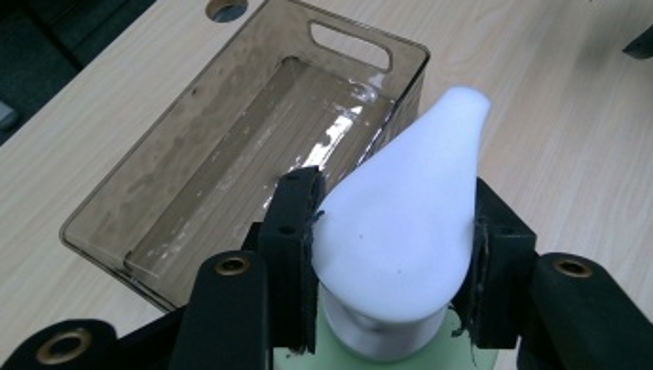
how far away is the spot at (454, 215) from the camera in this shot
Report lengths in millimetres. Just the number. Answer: 89
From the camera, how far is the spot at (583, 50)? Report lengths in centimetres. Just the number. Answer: 40.5
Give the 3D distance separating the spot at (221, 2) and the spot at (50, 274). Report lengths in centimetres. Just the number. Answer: 33.4
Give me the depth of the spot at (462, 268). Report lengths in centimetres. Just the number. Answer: 8.5
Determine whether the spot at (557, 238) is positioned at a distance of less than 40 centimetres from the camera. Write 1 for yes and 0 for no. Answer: 1
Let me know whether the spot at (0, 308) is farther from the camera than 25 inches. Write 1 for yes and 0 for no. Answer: 0
